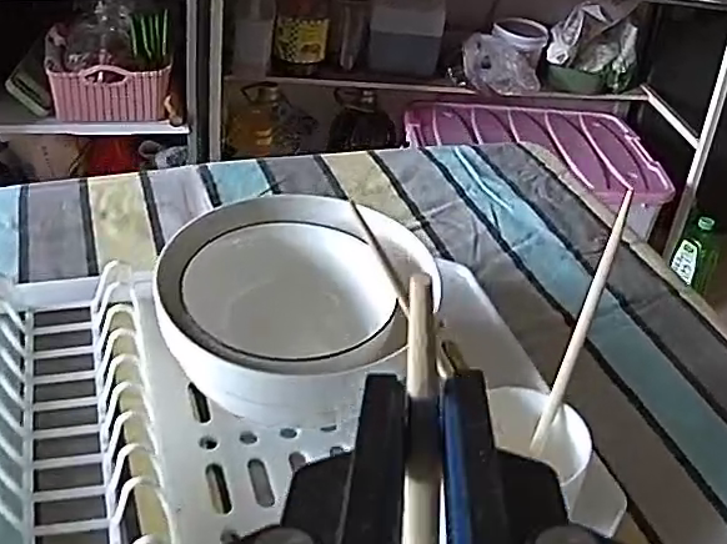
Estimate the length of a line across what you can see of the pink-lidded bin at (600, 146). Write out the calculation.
Physical size ≈ 55.1 cm
Edge pixels: (442, 102), (672, 196)
Size in pixels = √((672 − 442)² + (196 − 102)²) = 248 px
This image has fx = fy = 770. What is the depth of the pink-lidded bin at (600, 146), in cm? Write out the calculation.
Distance = focal length × physical size / size in pixels = 770 × 55.1 / 248 = 171.1 cm
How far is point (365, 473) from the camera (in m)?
0.095
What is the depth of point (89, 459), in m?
0.364
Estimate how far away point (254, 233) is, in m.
0.444
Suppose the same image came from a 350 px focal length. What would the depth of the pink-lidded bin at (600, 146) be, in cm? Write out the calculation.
Distance = focal length × physical size / size in pixels = 350 × 55.1 / 248 = 77.8 cm
